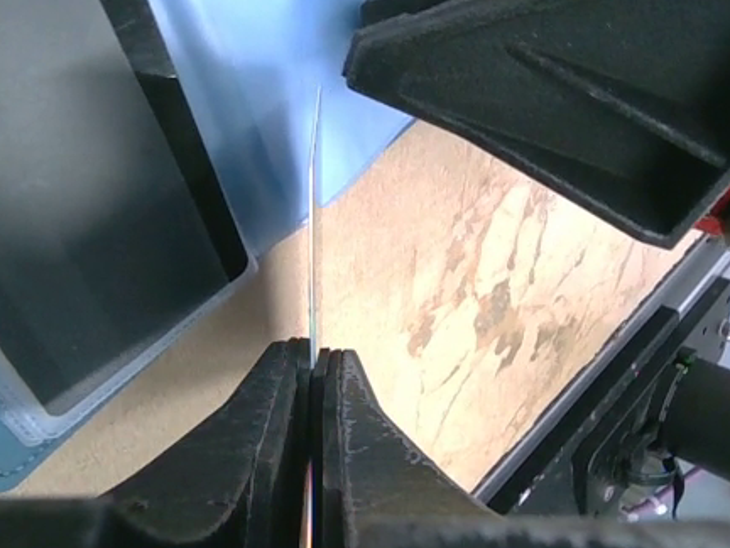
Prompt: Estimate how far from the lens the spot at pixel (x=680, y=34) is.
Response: 14 cm.

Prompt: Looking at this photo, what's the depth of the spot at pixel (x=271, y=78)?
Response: 16 cm.

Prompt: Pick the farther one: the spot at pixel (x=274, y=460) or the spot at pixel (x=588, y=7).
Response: The spot at pixel (x=588, y=7).

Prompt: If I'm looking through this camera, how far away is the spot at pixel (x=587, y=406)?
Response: 38 cm.

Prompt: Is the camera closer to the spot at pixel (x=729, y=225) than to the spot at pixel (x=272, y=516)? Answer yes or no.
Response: No.

